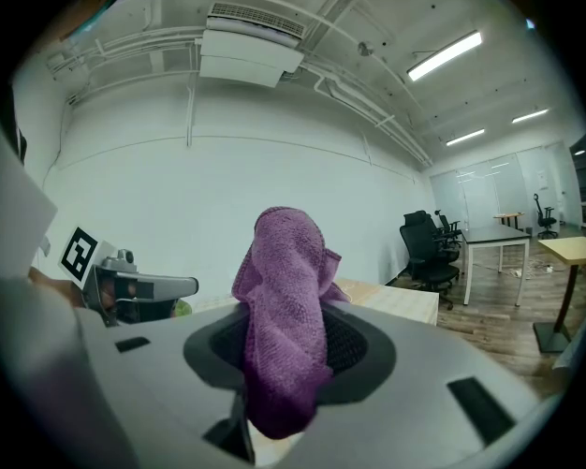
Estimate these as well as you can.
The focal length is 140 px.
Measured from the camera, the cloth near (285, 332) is 6.7 cm away.
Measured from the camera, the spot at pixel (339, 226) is 166.4 cm away.
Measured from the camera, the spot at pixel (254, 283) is 9.6 cm away.
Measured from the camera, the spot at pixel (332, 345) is 6.9 cm away.
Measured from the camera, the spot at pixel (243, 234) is 114.4 cm away.
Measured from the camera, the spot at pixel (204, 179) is 102.0 cm away.
